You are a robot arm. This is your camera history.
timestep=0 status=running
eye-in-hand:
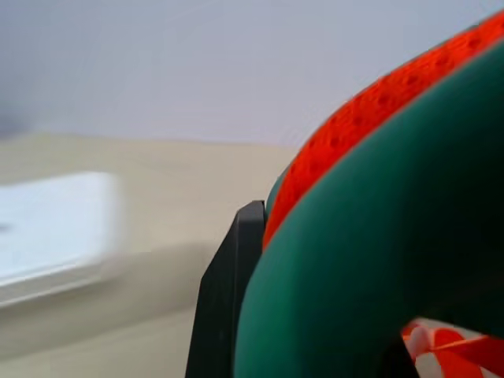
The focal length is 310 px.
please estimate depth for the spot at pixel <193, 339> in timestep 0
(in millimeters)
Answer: That's 66 millimeters.
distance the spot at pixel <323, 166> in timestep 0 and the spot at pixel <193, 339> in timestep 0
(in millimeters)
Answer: It comes to 45 millimeters.
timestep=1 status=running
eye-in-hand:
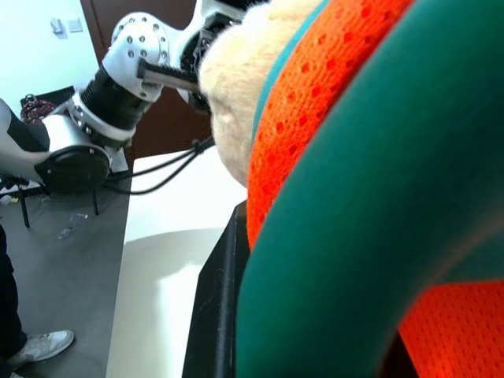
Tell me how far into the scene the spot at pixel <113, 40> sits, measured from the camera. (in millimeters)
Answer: Its depth is about 277 millimeters.
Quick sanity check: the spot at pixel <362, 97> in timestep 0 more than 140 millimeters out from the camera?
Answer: no
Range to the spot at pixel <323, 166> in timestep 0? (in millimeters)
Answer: Somewhere near 61 millimeters.
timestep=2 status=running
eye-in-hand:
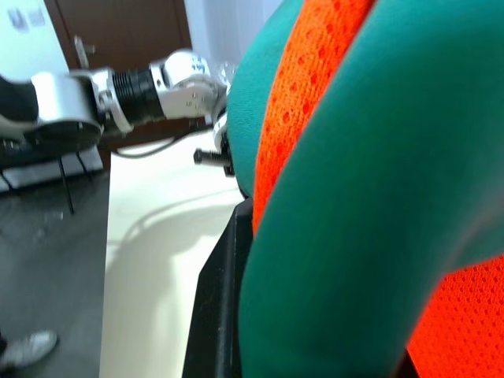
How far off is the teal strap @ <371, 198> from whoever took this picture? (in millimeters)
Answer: It's 48 millimeters away.
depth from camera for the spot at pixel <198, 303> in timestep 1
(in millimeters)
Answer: About 68 millimeters from the camera.
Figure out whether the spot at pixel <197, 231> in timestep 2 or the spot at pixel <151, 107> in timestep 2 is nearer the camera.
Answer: The spot at pixel <151, 107> in timestep 2, it seems.
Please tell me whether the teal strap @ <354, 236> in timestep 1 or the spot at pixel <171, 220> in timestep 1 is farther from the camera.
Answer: the spot at pixel <171, 220> in timestep 1
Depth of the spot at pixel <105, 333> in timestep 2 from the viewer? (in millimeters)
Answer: Around 289 millimeters.
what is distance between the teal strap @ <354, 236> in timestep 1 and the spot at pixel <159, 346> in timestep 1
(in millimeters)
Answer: roughly 286 millimeters
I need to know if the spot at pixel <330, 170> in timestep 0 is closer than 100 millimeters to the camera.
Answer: yes
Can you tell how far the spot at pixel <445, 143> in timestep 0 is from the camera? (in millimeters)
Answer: The depth is 51 millimeters.
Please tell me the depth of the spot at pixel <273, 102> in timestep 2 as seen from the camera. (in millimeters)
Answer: Roughly 61 millimeters from the viewpoint.
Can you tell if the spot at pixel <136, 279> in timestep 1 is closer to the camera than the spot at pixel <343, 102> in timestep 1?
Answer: no
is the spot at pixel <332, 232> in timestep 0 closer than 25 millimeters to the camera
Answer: no
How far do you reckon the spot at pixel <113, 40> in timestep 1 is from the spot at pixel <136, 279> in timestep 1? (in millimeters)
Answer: I get 257 millimeters.
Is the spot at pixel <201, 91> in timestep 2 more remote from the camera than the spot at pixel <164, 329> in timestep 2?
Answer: yes
